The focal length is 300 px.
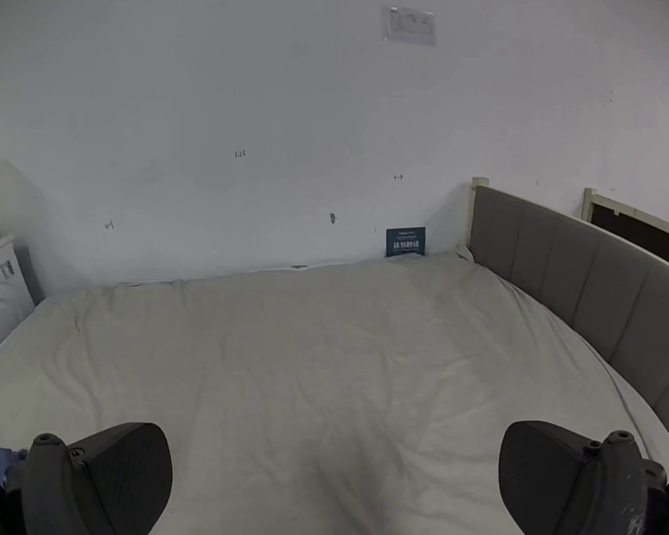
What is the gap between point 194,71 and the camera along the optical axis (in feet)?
2.92

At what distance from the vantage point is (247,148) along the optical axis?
1.04m

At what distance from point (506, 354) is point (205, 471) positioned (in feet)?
2.22

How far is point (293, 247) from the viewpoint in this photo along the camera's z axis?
120.7 centimetres

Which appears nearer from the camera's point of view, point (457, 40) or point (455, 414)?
point (455, 414)

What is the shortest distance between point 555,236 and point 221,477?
95.3 cm

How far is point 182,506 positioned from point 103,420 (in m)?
0.29

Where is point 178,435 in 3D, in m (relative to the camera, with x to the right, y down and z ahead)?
(-0.299, 0.315, 0.458)

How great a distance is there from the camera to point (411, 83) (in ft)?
3.30

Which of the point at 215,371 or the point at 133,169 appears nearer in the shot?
the point at 215,371

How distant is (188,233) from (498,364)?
1163 millimetres

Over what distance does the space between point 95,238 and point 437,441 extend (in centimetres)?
147.3

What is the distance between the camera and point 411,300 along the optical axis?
880mm

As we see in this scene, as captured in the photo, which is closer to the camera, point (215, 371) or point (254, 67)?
point (215, 371)

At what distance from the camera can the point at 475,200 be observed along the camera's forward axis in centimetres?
111.2

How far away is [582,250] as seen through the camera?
576 millimetres

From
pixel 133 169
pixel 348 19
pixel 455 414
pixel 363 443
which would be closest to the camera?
pixel 363 443

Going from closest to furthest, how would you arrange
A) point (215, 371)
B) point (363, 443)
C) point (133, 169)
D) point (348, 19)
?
point (363, 443)
point (215, 371)
point (348, 19)
point (133, 169)

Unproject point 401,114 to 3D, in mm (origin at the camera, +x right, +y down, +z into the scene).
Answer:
(258, -599, 1053)

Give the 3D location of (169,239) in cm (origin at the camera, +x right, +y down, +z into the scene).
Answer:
(-68.5, -12.1, 112.3)

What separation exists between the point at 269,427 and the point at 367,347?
0.997 ft

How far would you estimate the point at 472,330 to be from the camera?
2.332 ft

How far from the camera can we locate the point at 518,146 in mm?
1139
